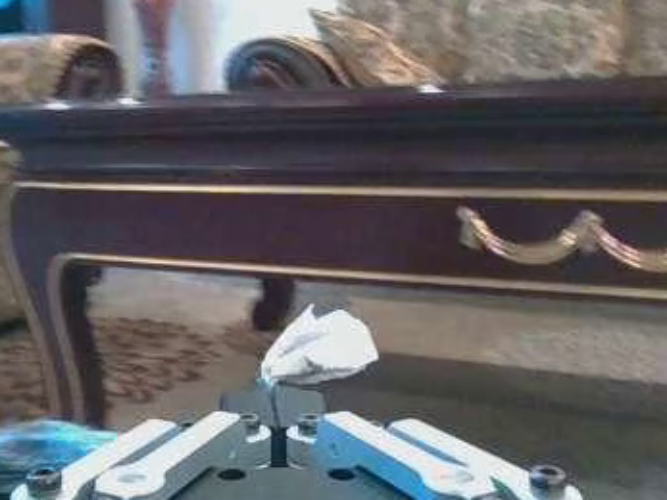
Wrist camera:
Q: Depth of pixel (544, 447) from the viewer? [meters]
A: Around 1.138 m.
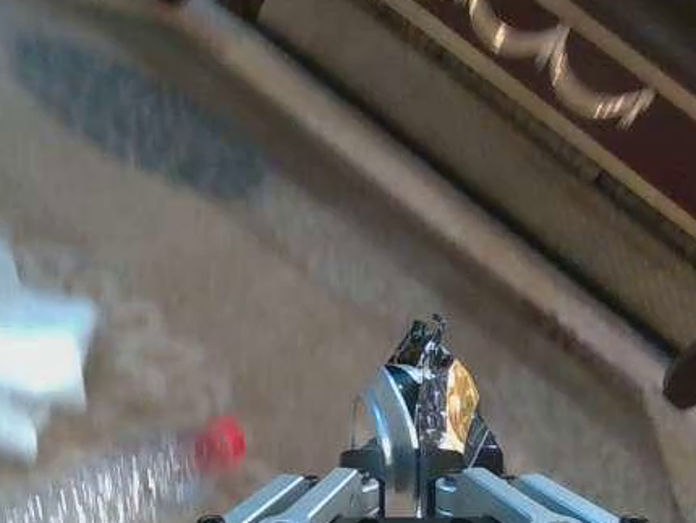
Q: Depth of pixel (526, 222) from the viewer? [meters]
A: Around 1.892 m.
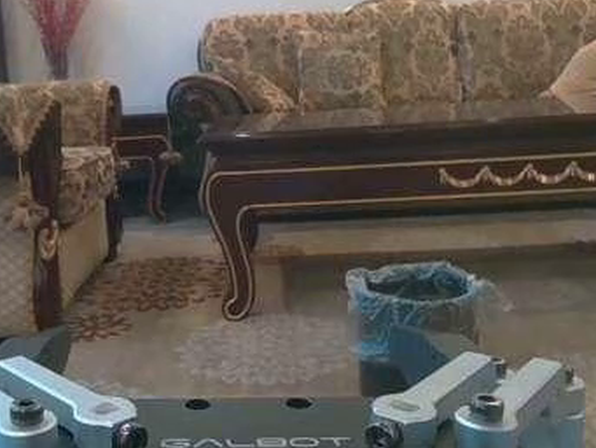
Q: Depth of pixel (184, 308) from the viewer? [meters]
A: Around 2.019 m.
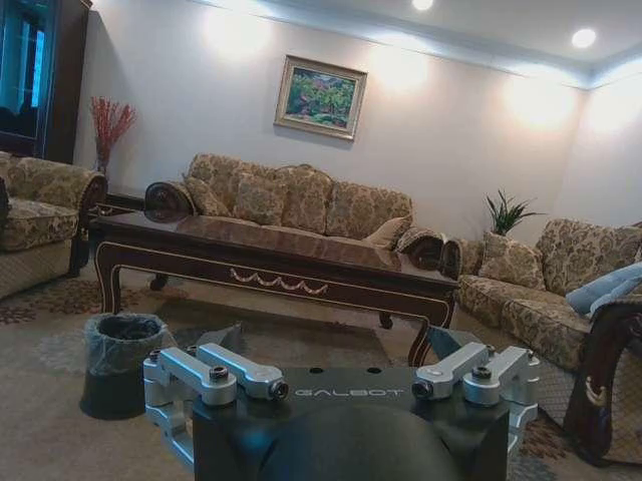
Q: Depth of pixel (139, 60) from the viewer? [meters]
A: Around 3.628 m.
